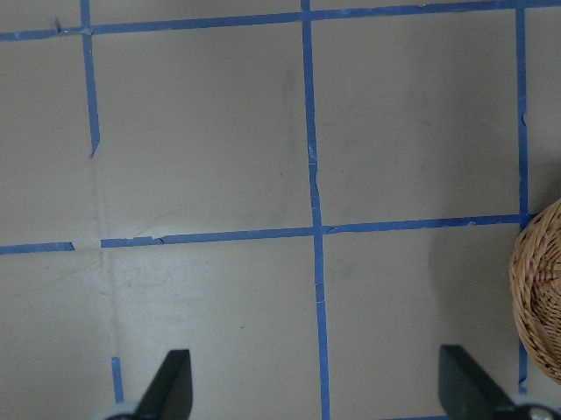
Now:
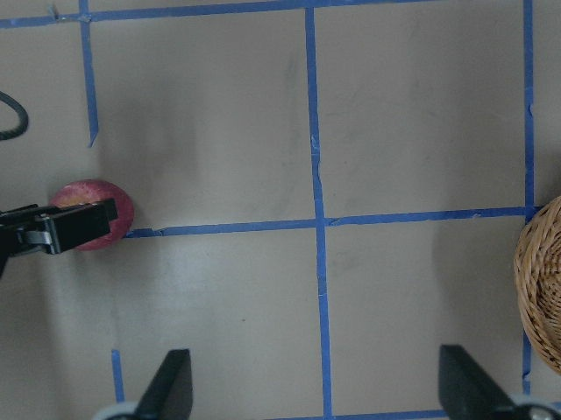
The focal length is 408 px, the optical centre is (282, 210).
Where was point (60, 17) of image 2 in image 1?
[63, 30]
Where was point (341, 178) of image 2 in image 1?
[338, 187]
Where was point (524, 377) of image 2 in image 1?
[521, 383]
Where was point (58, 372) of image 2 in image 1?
[58, 379]
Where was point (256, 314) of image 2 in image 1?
[255, 321]
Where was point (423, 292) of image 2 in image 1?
[420, 299]
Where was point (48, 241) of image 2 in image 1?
moved
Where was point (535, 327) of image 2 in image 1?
[529, 334]
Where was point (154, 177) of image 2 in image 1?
[154, 186]
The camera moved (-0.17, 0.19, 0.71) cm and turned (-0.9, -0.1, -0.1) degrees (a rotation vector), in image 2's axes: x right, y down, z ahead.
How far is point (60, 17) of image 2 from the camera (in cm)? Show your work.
Match in image 1: (63, 30)
Lens distortion: small
Corrected for the turn = (63, 30) rotated by (0.9, 0.1, 0.1) degrees = (63, 22)
Shift in y = 22 - 17 = 5 px, too small to triangulate
Depth ≈ 43.8 cm
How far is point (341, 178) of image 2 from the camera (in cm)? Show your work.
Match in image 1: (338, 187)
Lens distortion: small
Corrected for the turn = (338, 187) rotated by (0.9, 0.1, 0.1) degrees = (339, 181)
Shift in y = 181 - 178 = 3 px, too small to triangulate
Depth ≈ 45.6 cm
